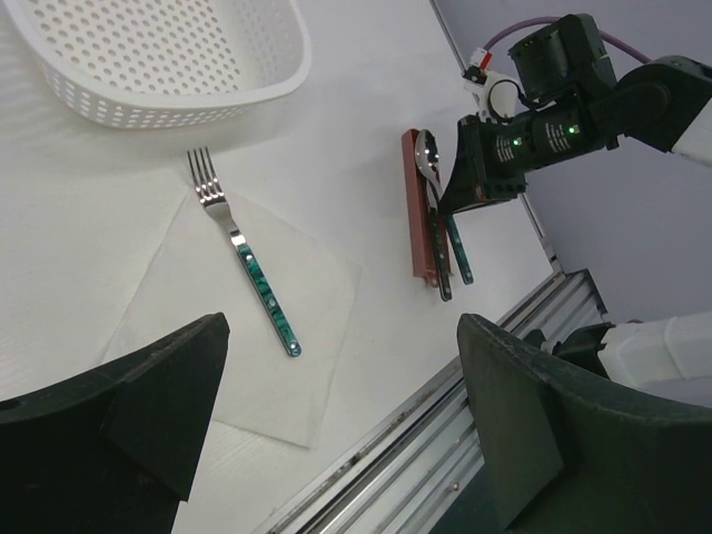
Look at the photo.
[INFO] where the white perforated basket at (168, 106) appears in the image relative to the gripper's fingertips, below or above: above
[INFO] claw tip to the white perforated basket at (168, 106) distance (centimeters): 25.9
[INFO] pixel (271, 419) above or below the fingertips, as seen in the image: below
